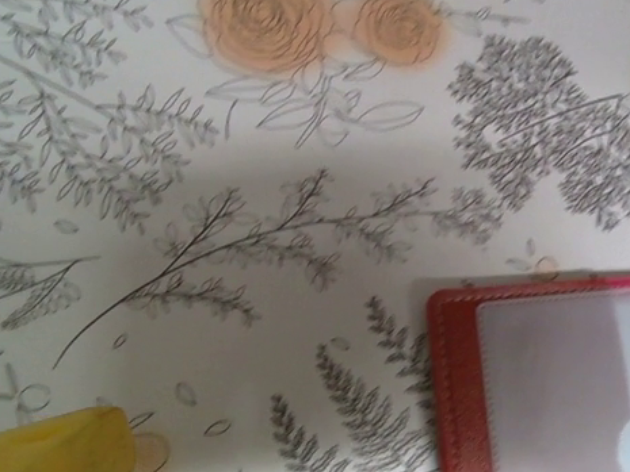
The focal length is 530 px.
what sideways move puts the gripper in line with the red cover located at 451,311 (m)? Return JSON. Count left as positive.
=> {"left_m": -0.018}
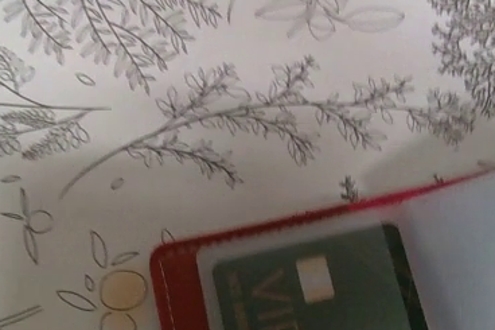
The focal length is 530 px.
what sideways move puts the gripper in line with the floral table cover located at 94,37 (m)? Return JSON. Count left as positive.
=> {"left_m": 0.044}
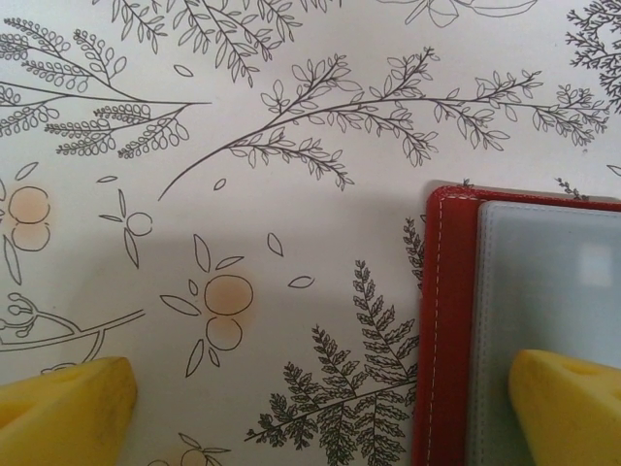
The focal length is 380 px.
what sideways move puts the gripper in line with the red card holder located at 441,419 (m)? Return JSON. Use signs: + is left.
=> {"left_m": -0.031}
